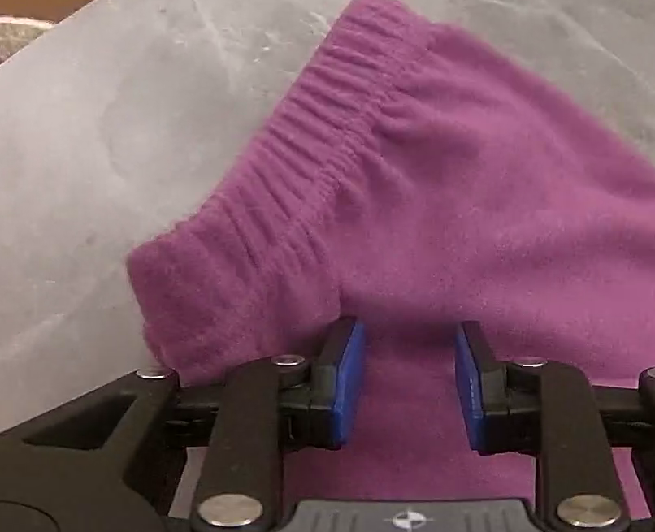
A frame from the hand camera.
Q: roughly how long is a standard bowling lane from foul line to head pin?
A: It's 60 feet, or about 18.3 metres.
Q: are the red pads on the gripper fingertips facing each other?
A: Yes, but they're blue, not red.
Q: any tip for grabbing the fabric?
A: Pinch a raised fold gently, don't yank.
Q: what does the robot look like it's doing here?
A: It seems to be handling a piece of clothing, maybe to fold or pick it up.
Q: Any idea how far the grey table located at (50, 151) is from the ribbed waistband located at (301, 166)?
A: approximately 9.7 cm
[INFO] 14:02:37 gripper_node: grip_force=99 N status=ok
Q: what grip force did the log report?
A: The log reported a grip force of 99 N.
